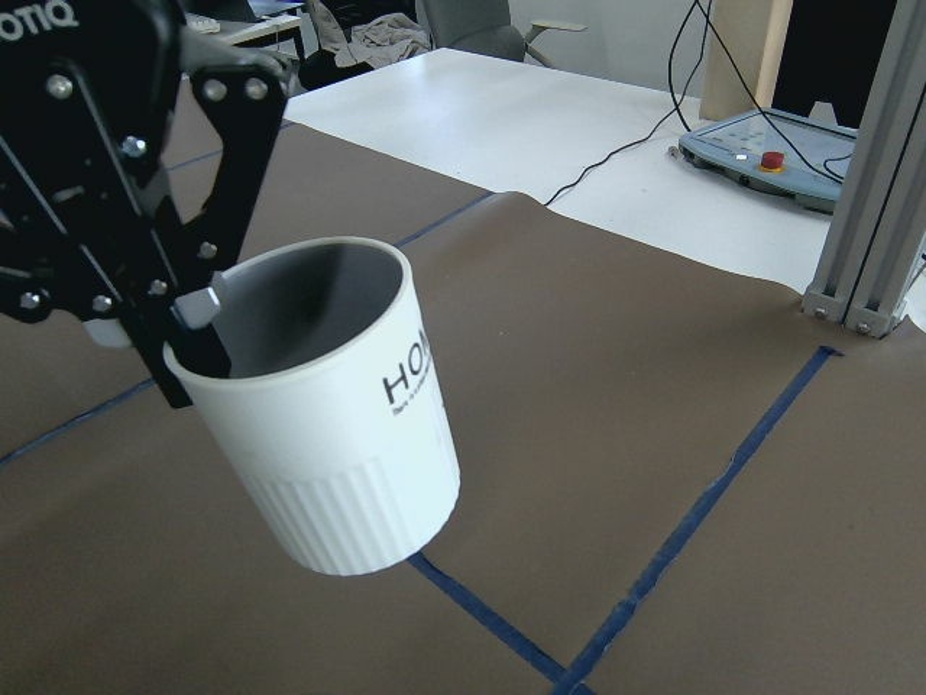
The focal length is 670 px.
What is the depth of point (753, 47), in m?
1.08
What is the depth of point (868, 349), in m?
0.52
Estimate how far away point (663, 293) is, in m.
0.60
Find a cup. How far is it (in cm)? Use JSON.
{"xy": [326, 416], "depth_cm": 21.8}
